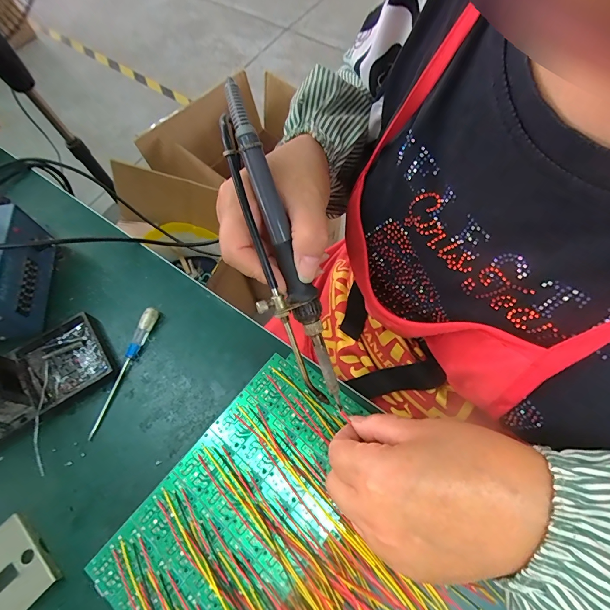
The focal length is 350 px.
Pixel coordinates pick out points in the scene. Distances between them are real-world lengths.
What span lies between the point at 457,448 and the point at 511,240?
0.108 metres

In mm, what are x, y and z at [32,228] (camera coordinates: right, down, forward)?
(-275, -77, 355)

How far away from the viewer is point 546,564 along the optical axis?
14.3 centimetres

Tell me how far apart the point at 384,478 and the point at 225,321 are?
0.236 metres

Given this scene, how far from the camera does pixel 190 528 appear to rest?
0.221 meters

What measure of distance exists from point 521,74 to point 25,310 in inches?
16.17

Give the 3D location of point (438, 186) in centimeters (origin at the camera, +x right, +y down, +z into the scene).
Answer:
(8.0, -7.1, 21.1)

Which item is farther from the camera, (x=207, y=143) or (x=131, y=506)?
(x=207, y=143)

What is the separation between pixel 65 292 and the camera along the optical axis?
14.65 inches

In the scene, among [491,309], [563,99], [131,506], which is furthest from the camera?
[131,506]

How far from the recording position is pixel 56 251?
0.389m

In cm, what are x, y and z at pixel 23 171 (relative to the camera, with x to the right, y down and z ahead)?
(-36.8, -17.4, 45.9)

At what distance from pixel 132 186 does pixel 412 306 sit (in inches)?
33.73

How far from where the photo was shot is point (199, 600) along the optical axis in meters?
0.205

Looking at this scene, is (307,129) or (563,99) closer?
(563,99)

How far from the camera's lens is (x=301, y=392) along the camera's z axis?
25.2 centimetres

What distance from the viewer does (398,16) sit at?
0.835 ft

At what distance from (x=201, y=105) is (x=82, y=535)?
1122mm

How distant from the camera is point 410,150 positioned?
21.6cm

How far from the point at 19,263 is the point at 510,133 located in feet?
1.328

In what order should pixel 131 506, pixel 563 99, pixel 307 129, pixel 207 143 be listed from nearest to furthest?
pixel 563 99 < pixel 307 129 < pixel 131 506 < pixel 207 143

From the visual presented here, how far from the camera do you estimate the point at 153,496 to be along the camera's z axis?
0.747ft
